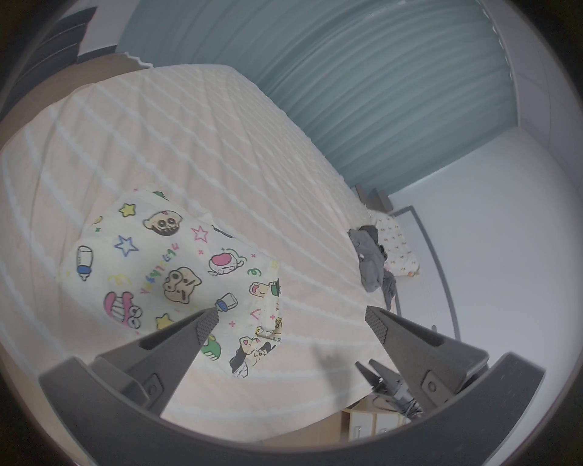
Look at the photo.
pixel (254,250) distance to camera (centimeters) = 26.8
estimated depth of pixel (354,189) (centimeters) = 177.4
pixel (219,207)–pixel (254,250) distance (centimeters) = 12.0
line length pixel (354,189) to pixel (319,153) (centimeters) = 87.4
more distant: pixel (327,219) or pixel (219,207) = pixel (327,219)
point-to-point distance pixel (243,199)–pixel (327,219) (centimeters) = 41.6
